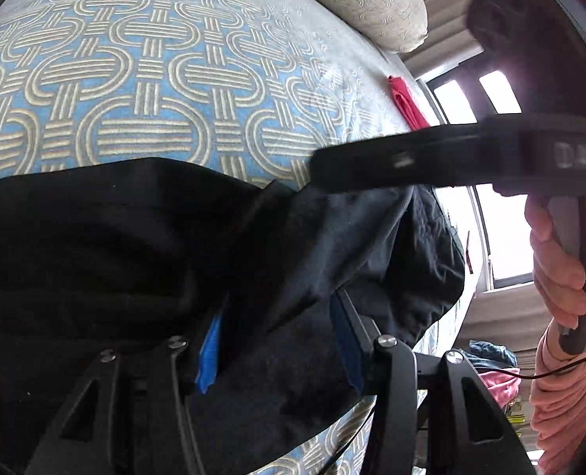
Could you tell me how far apart the point at (x=302, y=399) and the point at (x=199, y=44) really are, in m? Format: JSON
=> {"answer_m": 0.323}
How far from the camera would you say the point at (x=233, y=172) is, in m? Format: JSON
=> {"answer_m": 0.162}
How far apart are the point at (x=393, y=107) and the point at (x=233, y=172) in real space, point to point, in m? Format: JSON
=> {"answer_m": 0.453}
Q: distance between the point at (x=348, y=209) and the point at (x=363, y=301), in m? Format: JSON
=> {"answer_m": 0.091}
Can you tell me whether the point at (x=363, y=301) or the point at (x=348, y=209) is closer to the camera? Format: JSON
=> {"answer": "point at (x=348, y=209)"}
What's the camera's distance to the point at (x=393, y=107), in m? Format: JSON
=> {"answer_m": 0.445}
Checking: how far is the point at (x=121, y=339) from my camera right now, in m? Format: JSON
=> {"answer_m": 0.096}
Can you tell if the point at (x=302, y=399) is more than 0.1 m away from the camera? Format: JSON
=> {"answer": true}
